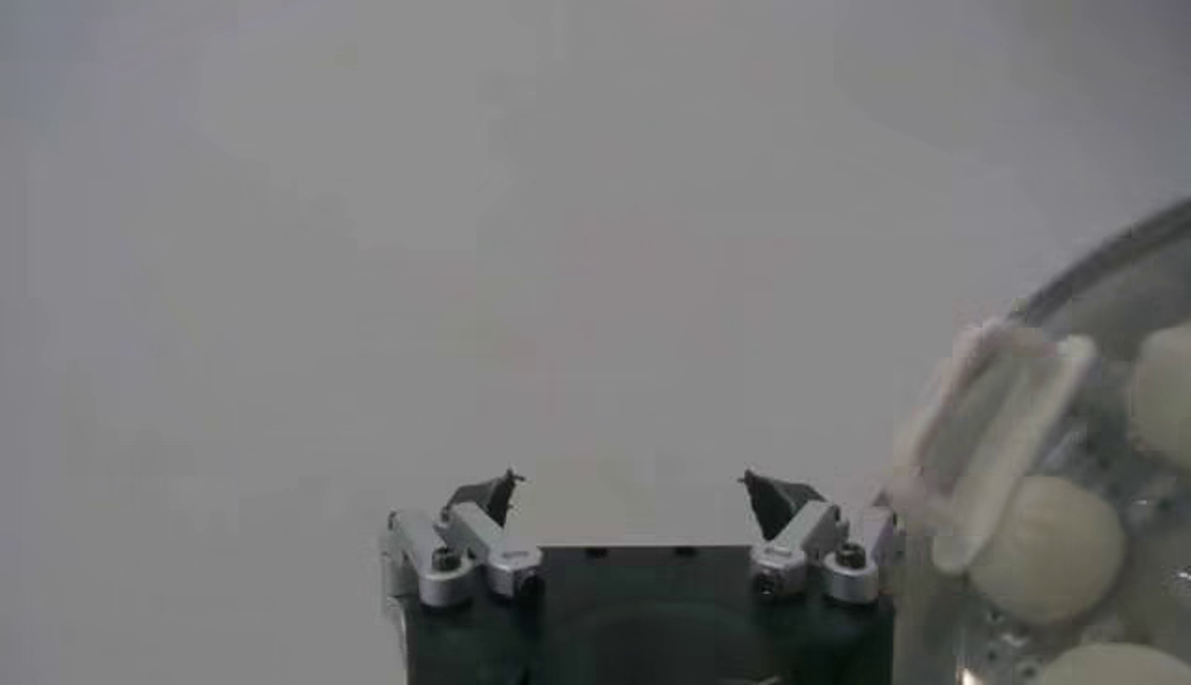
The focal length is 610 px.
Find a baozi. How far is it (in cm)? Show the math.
Pixel: (1043, 548)
Edges: (1016, 617), (1092, 491)
Apparent size = √((1092 − 1016)² + (617 − 491)²) = 147 px
True size ≈ 7.5 cm
Depth = focal length × true size / apparent size = 610 × 7.5 / 147 = 31.1 cm
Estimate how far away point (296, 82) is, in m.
0.569
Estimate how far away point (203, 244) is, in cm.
53.5
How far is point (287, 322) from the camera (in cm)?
52.8
